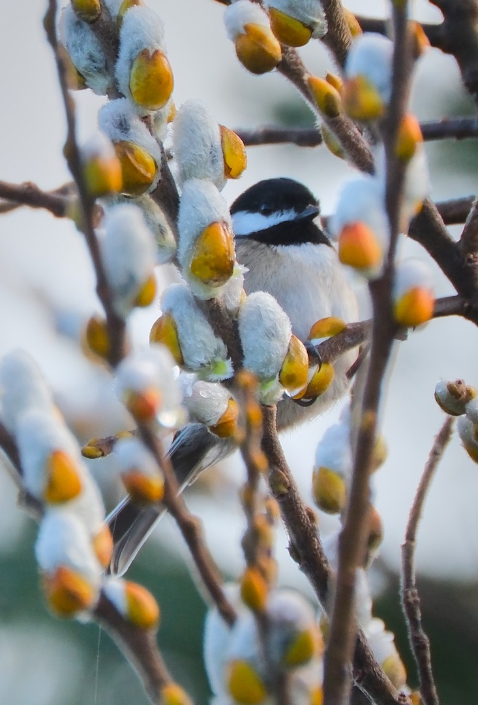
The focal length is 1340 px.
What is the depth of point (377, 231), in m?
0.170
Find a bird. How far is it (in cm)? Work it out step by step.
Location: (304, 299)
Endpoints: (124, 572), (318, 203)
Span in pixels = √((318 - 124)² + (572 - 203)²) = 417 px
True span ≈ 11.5 cm
Distance from the camera = focal length · true span / span in pixels = 1340 · 11.5 / 417 = 37.0 cm
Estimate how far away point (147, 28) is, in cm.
19.9
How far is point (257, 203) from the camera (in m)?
0.395
